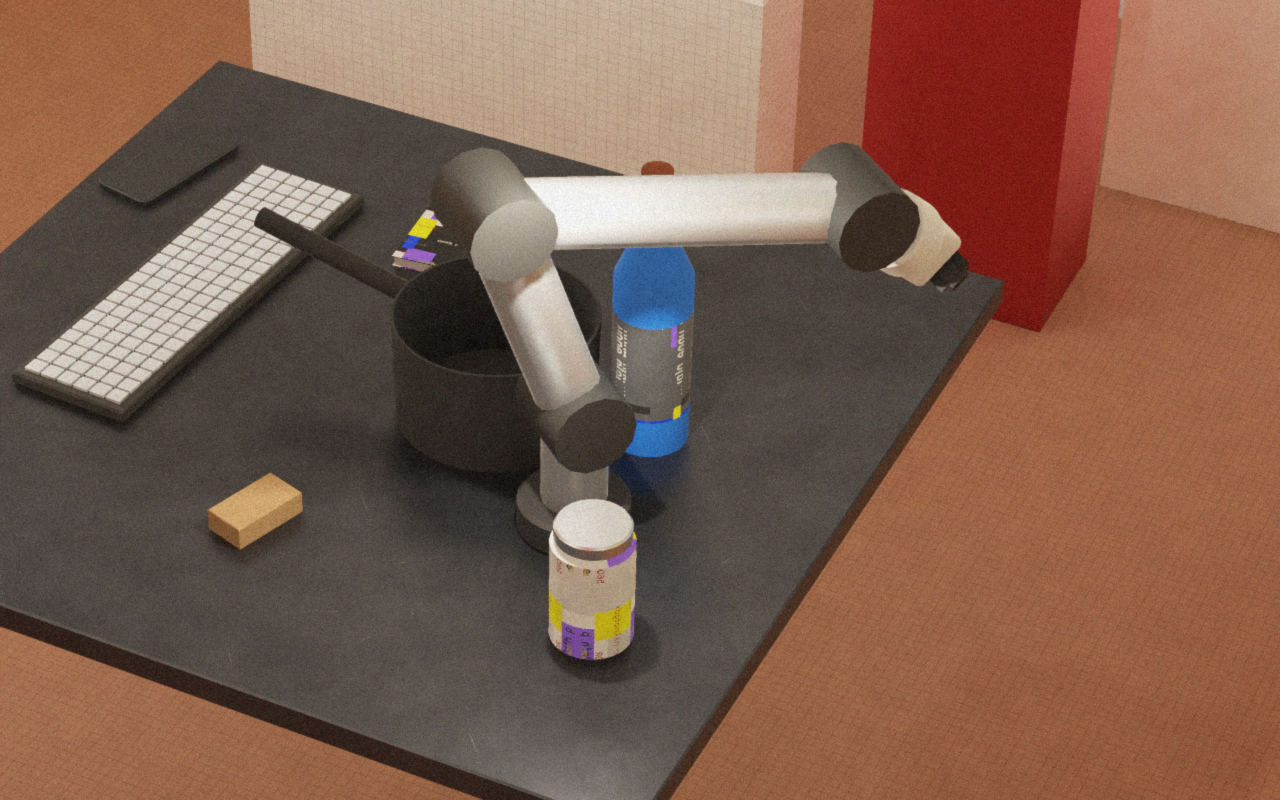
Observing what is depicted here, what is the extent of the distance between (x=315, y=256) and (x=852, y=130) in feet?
6.621

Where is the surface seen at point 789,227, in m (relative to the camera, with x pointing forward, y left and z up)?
(2.735, -0.129, 0.149)

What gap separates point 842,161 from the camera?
2.765 meters

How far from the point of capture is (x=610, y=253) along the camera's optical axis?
3.289 m

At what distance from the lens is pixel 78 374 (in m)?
3.077

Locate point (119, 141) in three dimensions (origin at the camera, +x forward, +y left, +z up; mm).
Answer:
(4877, 800, 397)

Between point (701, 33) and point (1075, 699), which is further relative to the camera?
point (701, 33)

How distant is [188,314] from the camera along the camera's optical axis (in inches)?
124.27

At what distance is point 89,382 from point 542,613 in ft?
1.772

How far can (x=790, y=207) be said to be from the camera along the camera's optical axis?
2.730 metres

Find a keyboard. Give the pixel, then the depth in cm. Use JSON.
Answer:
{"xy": [183, 295], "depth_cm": 318.1}

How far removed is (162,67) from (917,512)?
1.564 meters

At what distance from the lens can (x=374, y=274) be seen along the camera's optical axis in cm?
304.3

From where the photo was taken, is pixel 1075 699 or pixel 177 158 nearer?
pixel 177 158

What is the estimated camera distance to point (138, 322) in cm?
314.3

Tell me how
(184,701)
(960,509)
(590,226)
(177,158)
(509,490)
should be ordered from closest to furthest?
(590,226)
(509,490)
(177,158)
(184,701)
(960,509)

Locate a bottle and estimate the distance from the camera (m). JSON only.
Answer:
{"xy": [654, 340], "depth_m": 2.936}

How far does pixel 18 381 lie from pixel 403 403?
1.268 ft

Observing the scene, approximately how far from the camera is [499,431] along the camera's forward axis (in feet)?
9.723
